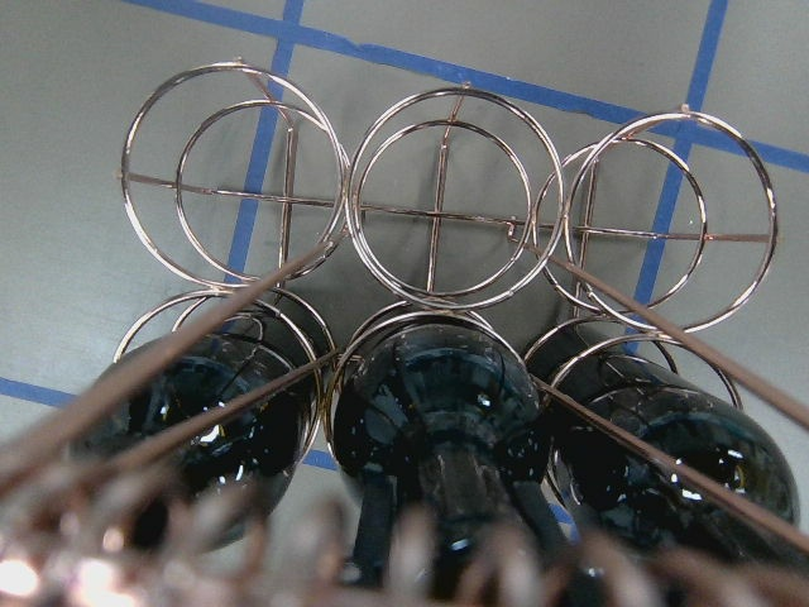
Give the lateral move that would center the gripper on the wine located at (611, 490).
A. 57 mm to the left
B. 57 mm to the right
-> B
